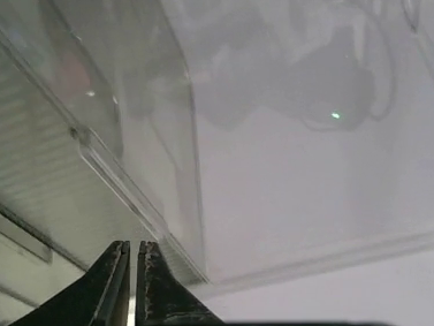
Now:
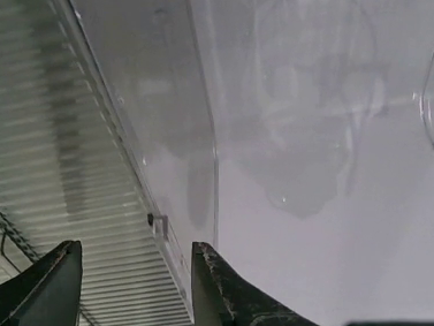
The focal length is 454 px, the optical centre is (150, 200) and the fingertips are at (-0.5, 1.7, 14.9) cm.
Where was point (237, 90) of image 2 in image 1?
[199, 3]
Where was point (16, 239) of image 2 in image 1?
out of view
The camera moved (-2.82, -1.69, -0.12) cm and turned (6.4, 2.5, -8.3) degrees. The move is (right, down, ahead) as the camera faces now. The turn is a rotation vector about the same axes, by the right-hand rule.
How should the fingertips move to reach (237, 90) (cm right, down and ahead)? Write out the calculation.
Match in image 1: (199, 3)
Lens distortion: small
Without the rotation = (199, 3) rotated by (-6.4, -2.5, 8.3) degrees = (201, 69)
Shift in x = 201 − 237 = -36 px
Pixels from centre = 201 − 150 = 51 px
Depth = (focal length × move right − pixels from centre × move ahead) / shift = (454 × (-2.82) − 51 × (-0.12)) / (-36) = (-1280.28 − (-6.12)) / (-36) = -1274.16 / (-36) = 35.4 cm
Right of the camera = (x − centre x) × depth / focal length = (237 − 150) × 35.4 / 454 = 6.8 cm
Down from the camera = (y − centre y) × depth / focal length = (90 − 200) × 35.4 / 454 = -8.6 cm
From the fingertips = (right, down, depth) − fingertips = (6.8, -8.6, 35.4) − (-0.5, 1.7, 14.9) = (7.3, -10.3, 20.5) cm
Would closing now pinch that exact spot? no
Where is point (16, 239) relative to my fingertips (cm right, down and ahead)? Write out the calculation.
Match in image 1: out of view, so can't triangulate
Estimated depth ≈ 15.9 cm
Right of the camera = (x − centre x) × depth / focal length = (16 − 150) × 15.9 / 454 = -4.7 cm
Down from the camera = (y − centre y) × depth / focal length = (239 − 200) × 15.9 / 454 = 1.4 cm
From the fingertips = (right, down, depth) − fingertips = (-4.7, 1.4, 15.9) − (-0.5, 1.7, 14.9) = (-4.2, -0.3, 1.0) cm
Would closing now pinch that exact spot? maybe
